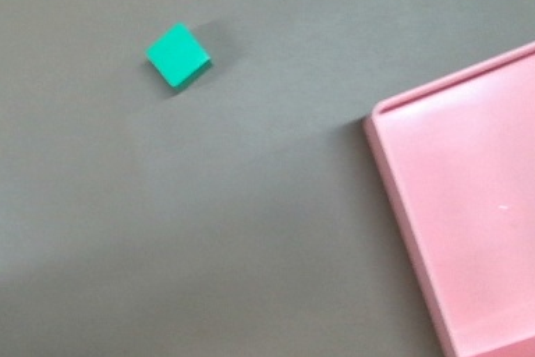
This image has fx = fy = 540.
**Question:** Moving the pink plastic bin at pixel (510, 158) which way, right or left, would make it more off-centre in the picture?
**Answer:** right

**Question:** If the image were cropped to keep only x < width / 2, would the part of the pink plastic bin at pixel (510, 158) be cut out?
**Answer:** yes

